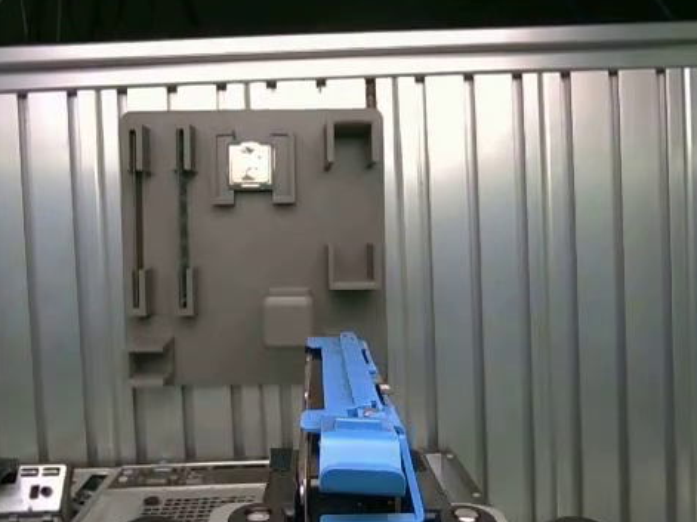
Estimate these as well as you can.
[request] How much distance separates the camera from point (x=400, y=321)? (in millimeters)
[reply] 476 millimeters or so.
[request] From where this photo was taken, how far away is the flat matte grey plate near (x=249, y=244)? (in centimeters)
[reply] About 45.6 centimeters from the camera.
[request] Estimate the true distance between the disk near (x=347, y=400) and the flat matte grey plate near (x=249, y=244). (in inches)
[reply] The distance is about 11.8 inches.
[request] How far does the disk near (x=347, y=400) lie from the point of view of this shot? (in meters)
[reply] Approximately 0.170 meters.
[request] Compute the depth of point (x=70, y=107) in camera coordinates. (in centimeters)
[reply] Its depth is about 45.0 centimeters.
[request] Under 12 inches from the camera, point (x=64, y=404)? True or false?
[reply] false
